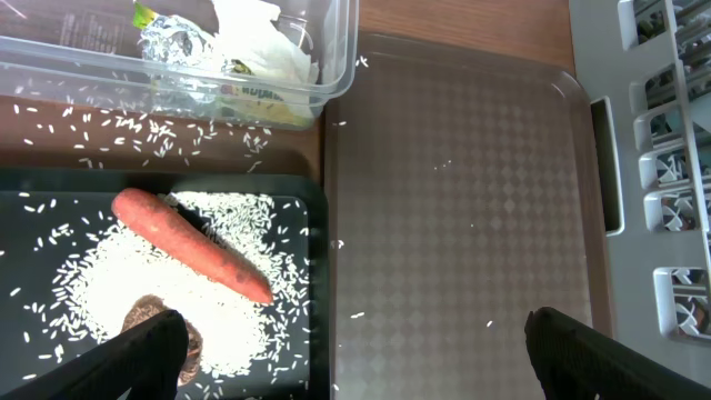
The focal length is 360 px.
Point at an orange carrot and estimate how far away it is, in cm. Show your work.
Pixel: (157, 222)
Endpoints: (117, 194), (267, 302)
Apparent size = sqrt((267 - 117)**2 + (302 - 194)**2) = 185 px
Real size ~ 13.2 cm
Depth = focal length * real size / apparent size = 360 * 13.2 / 185 = 25.7 cm
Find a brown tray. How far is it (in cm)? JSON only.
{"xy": [462, 182], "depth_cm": 35.6}
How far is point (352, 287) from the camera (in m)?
0.310
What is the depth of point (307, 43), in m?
0.332
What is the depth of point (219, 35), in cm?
26.9
